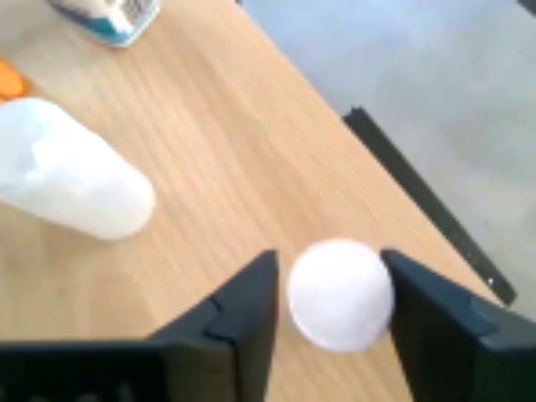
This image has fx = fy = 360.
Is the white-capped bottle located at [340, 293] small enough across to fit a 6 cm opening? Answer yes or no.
yes
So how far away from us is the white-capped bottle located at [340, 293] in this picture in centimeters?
8.5 cm
